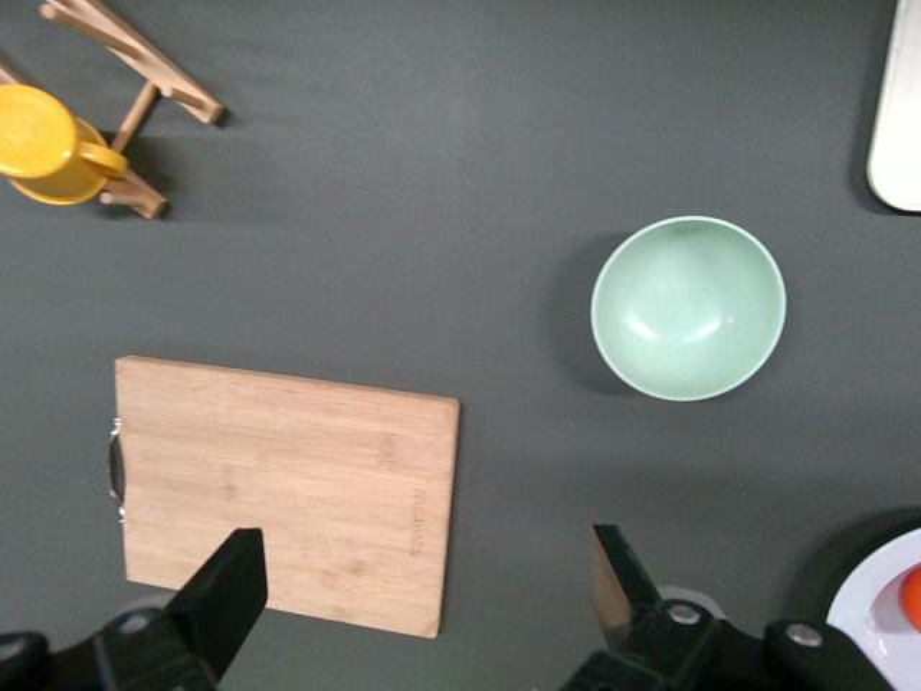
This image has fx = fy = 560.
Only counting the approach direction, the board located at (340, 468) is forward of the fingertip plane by 34.5 centimetres.
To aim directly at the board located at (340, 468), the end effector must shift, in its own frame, down.
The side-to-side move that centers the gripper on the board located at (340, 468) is 10.5 centimetres to the left.
